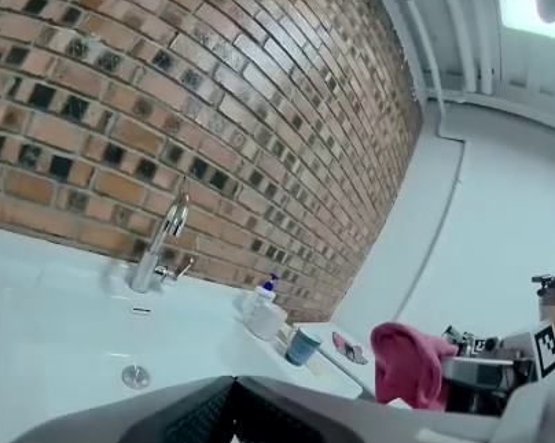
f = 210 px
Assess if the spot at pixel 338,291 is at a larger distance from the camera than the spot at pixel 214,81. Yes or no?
yes
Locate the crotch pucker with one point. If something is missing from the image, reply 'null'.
null
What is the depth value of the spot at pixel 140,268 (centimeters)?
39.4
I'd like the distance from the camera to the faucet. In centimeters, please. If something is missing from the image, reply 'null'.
39.6
